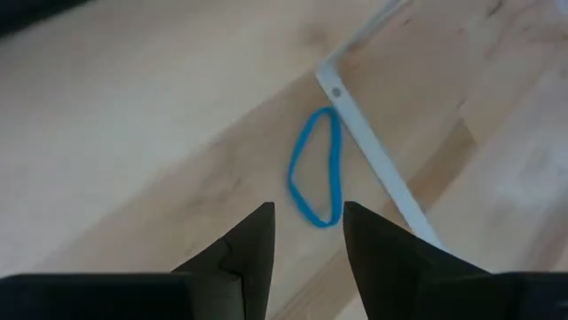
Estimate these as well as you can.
I need to know if the spot at pixel (260, 96) is closer than 86 millimeters to the camera. Write 1 for yes and 0 for no.
=> 0
Compute the depth of the spot at pixel (460, 15) in camera coordinates. Give it in mm. No need to be exact. Number only.
=> 240
Calculate the distance from the spot at pixel (460, 15) to the spot at pixel (333, 211). Give it in mm. No need to be exact. Number only.
=> 203
The spot at pixel (391, 121) — depth? Give it in mm. No need to be exact. Number only.
=> 203
does the spot at pixel (408, 102) sit closer to the lens than the spot at pixel (360, 223) does
Write 1 for yes and 0 for no.
=> 0
Which one's further back, the spot at pixel (333, 211) or the spot at pixel (125, 269)?
=> spot at pixel (333, 211)
